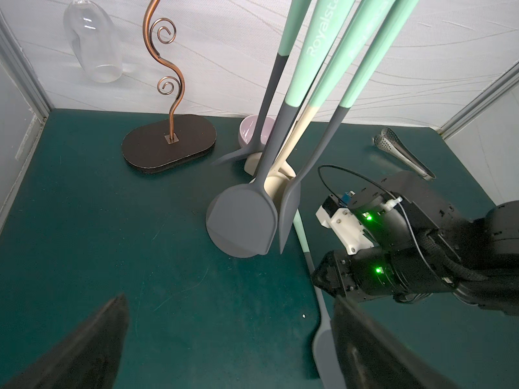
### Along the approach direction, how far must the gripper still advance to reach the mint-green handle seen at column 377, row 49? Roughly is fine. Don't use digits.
eleven centimetres

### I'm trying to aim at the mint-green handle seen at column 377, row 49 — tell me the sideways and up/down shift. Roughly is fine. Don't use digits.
right: ten centimetres, then up: ten centimetres

